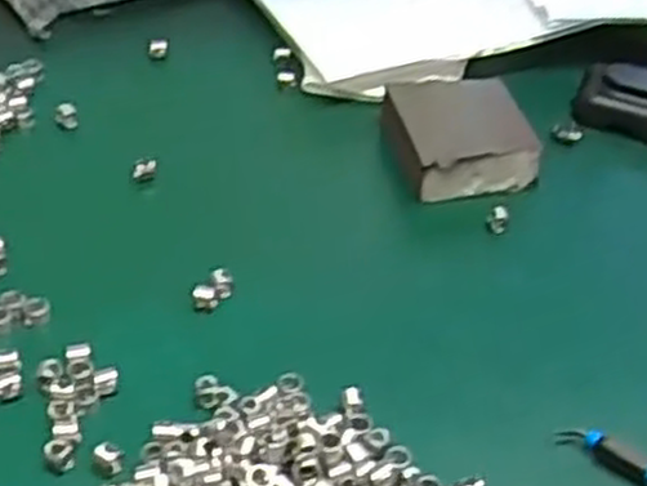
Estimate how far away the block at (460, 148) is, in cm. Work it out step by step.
Opposite edges: (383, 140), (539, 140)
Actual size ≈ 8.7 cm
Size in the image = 539 − 383 = 156 px
Focal length ≈ 1000 px
Distance = focal length × actual size / size in the image = 1000 × 8.7 / 156 = 55.8 cm
